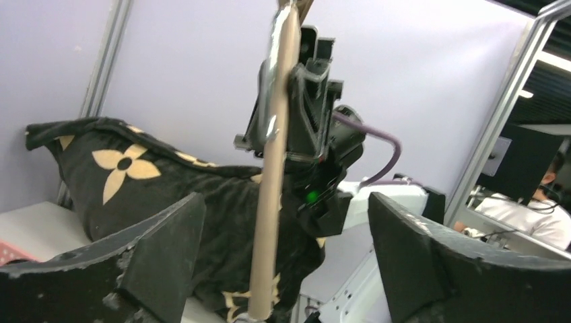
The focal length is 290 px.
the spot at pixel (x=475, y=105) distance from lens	74 cm.
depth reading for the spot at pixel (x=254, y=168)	68 cm.
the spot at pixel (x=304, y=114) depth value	21 cm.
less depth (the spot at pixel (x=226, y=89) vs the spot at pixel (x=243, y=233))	The spot at pixel (x=243, y=233).
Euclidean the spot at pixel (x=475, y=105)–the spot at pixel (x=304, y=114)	72 cm.
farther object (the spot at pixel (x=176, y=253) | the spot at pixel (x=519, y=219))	The spot at pixel (x=519, y=219).
